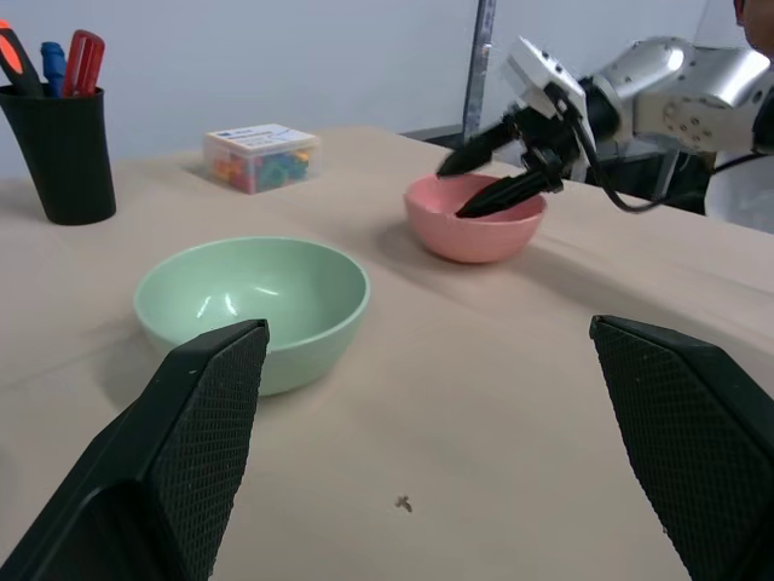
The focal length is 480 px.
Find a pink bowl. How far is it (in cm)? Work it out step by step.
Pixel: (471, 236)
Endpoints: (408, 218), (542, 218)
Apparent span = 542 - 408 = 134 px
Actual span ≈ 11.4 cm
Distance from the camera = focal length × actual span / apparent span = 480 × 11.4 / 134 = 40.8 cm
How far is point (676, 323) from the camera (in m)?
0.375
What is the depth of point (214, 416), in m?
0.073
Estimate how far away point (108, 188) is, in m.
0.488
